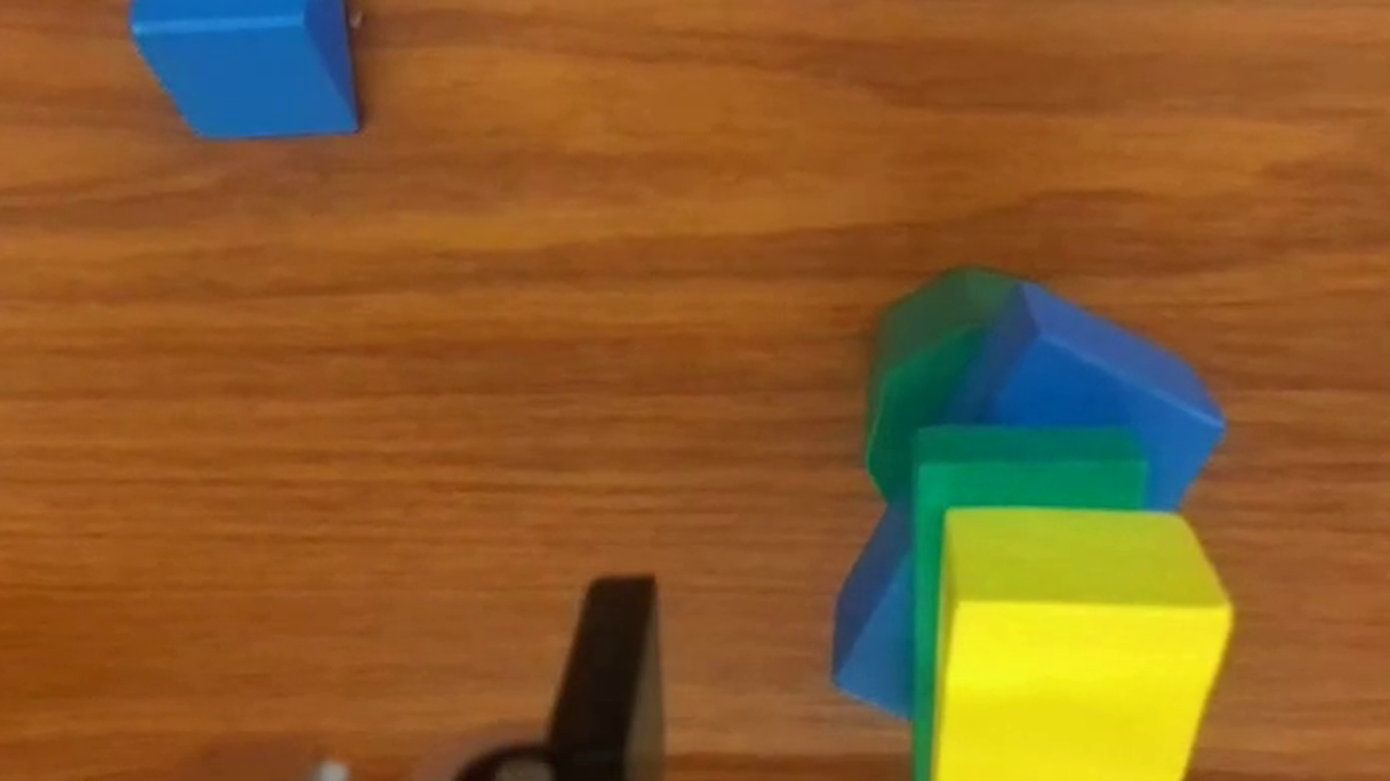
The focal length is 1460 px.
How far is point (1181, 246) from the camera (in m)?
0.264
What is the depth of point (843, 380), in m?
0.277
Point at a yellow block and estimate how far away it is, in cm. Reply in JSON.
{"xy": [1085, 606], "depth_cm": 16.5}
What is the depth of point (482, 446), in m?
0.287
